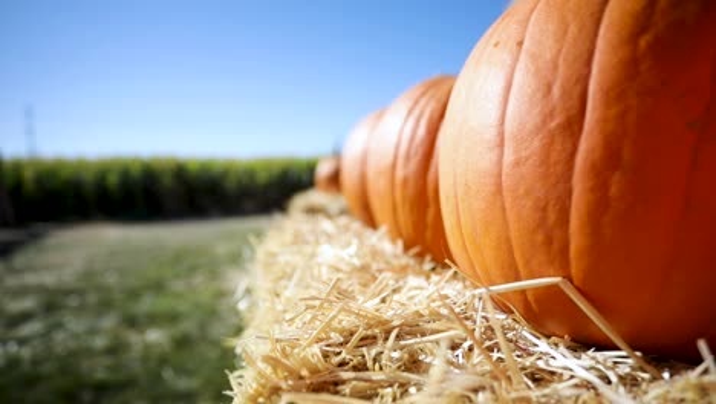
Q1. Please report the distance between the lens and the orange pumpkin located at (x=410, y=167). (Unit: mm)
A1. 897mm

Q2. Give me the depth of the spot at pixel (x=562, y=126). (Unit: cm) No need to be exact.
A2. 51cm

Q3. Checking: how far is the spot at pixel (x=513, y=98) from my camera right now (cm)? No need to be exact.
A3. 54cm

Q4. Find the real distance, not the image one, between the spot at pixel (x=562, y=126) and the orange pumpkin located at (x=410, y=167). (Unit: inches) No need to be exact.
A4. 16in

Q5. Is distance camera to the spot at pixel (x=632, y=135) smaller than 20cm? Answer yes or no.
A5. no

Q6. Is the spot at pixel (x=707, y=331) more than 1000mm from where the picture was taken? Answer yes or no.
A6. no

